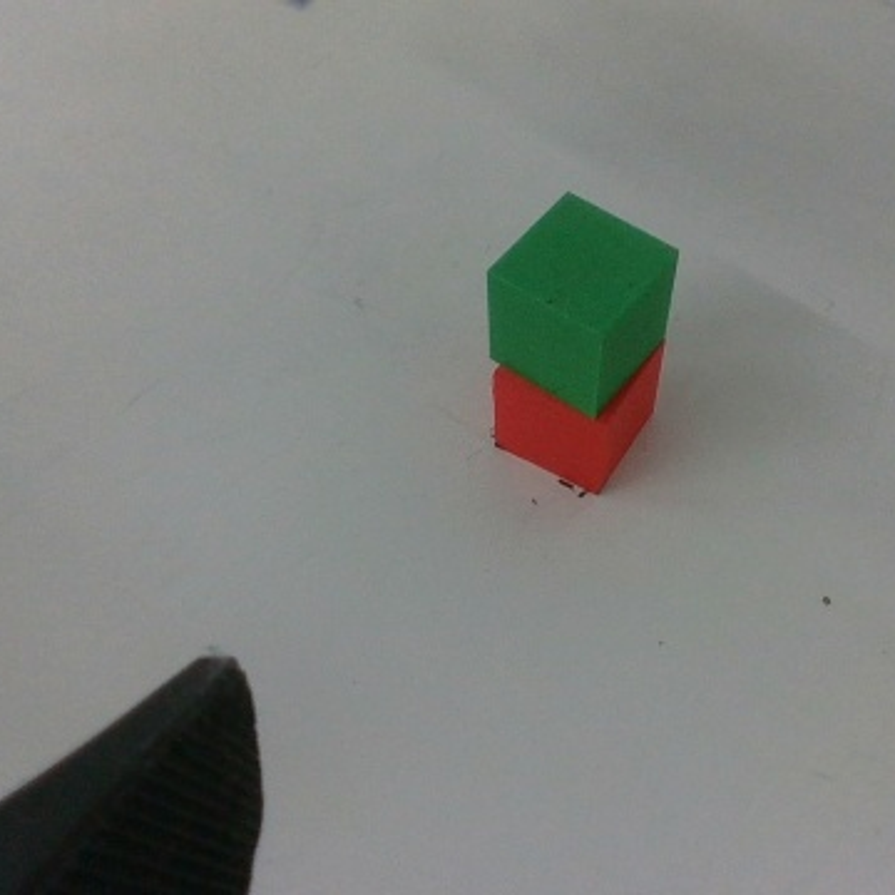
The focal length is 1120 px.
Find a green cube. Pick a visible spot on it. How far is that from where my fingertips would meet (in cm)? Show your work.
Where the fingertips would meet: at (602, 744), depth: about 11.9 cm
Green cube: at (580, 277), depth: about 39.2 cm
Ahead = object depth - fingertip depth = 39.2 - 11.9 = 27.3 cm
Right of the fingertips: about 0.7 cm
Down from the fingertips: about -9.0 cm
Distance = sqrt(ahead^2 + right^2 + down^2) = sqrt(27.3^2 + 0.7^2 + (-9.0)^2) = 28.8 cm
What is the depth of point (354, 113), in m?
0.580
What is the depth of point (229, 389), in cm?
49.1
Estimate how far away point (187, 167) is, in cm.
56.0
